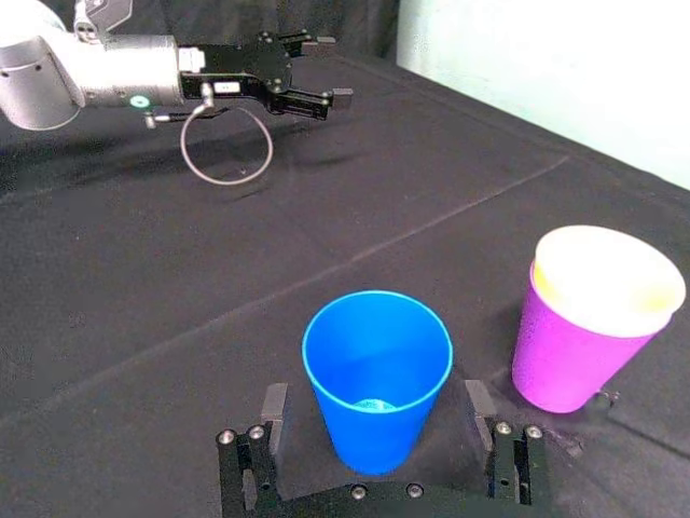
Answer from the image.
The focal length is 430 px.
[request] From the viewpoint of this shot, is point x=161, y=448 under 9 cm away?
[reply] no
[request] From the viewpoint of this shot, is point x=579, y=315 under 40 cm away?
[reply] yes
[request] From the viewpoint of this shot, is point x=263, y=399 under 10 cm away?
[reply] no
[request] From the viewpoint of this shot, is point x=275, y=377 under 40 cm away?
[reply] yes
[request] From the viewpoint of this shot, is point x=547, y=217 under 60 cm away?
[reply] yes
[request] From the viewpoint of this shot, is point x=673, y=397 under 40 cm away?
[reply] yes
